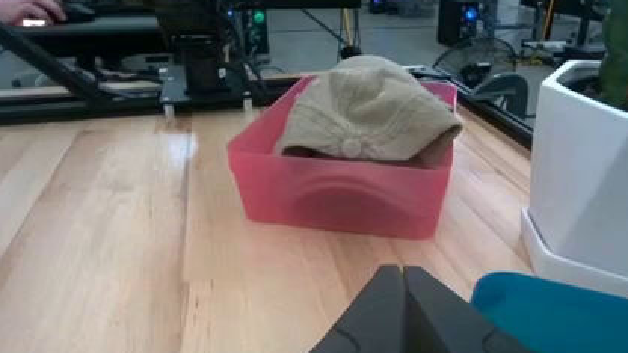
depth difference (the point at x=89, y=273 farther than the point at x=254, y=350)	8.2 cm.
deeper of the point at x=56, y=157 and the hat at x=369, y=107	The point at x=56, y=157.
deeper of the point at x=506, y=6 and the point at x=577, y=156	The point at x=506, y=6.
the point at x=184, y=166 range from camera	55.0 cm.
